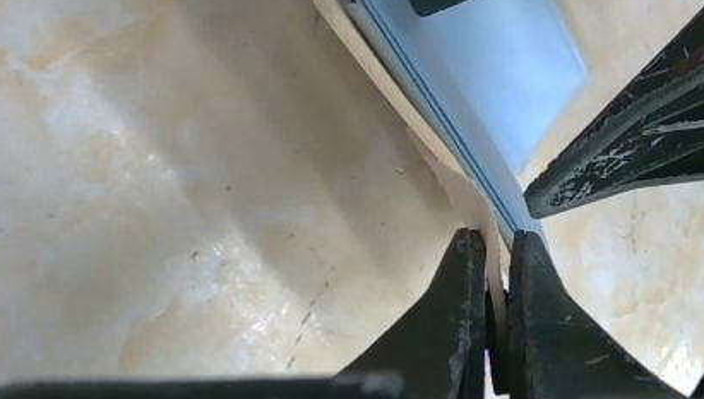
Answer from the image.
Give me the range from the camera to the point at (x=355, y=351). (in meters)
0.222 meters
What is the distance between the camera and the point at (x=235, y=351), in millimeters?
200 millimeters
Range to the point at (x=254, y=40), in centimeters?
20.4 centimeters
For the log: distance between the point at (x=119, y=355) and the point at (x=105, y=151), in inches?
1.8 inches
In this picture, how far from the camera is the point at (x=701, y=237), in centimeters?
34.2 centimeters
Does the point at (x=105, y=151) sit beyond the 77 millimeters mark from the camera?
yep
